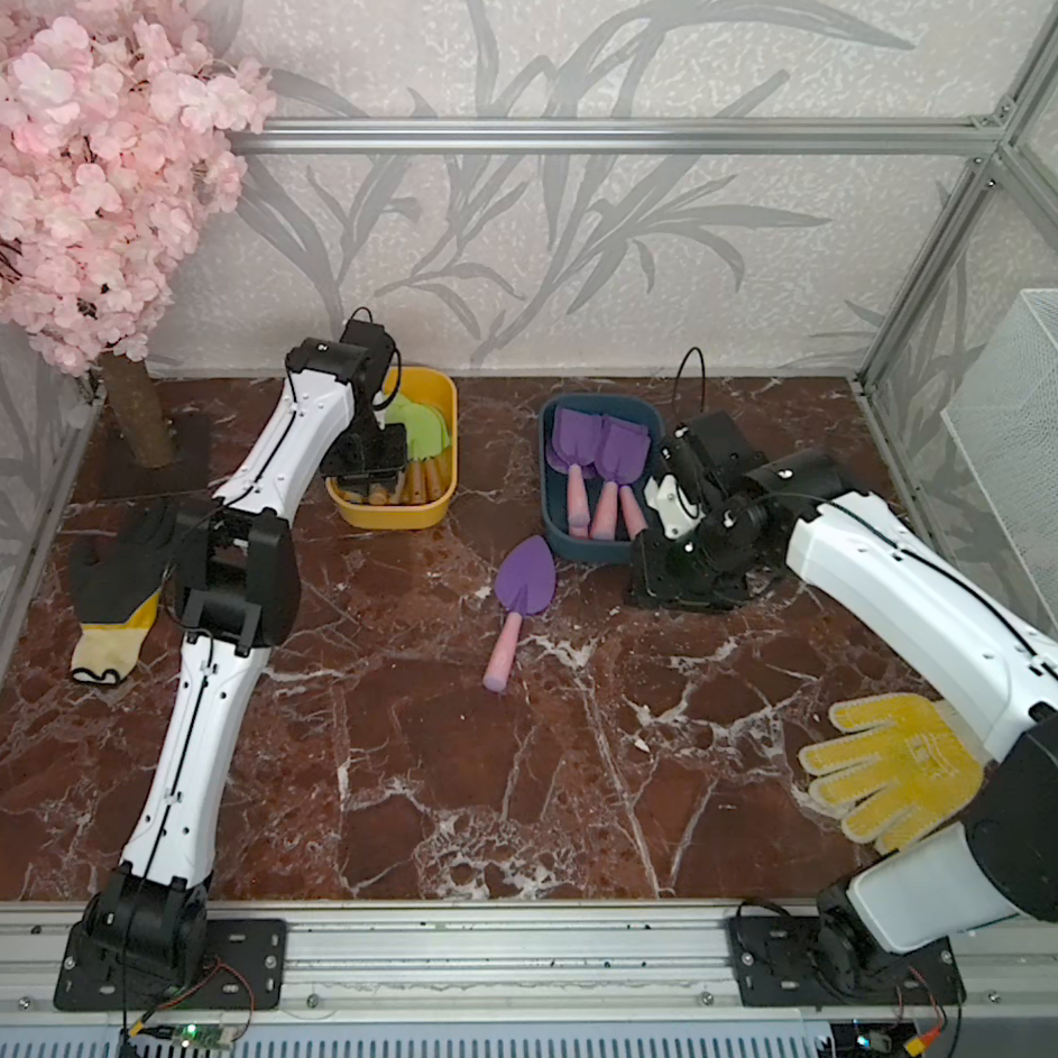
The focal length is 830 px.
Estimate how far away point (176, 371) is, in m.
1.27
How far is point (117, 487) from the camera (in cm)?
109.7
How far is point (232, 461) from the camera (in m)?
1.13
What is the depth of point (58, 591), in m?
1.01
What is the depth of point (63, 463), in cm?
119.1
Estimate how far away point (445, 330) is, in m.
1.22
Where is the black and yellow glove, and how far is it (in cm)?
(104, 535), 105.7 cm
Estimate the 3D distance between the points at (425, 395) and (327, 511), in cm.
21.9
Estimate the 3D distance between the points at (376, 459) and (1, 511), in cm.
50.6
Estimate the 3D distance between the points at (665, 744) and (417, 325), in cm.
65.0
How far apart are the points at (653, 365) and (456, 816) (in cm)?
73.4
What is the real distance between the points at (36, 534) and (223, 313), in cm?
39.6
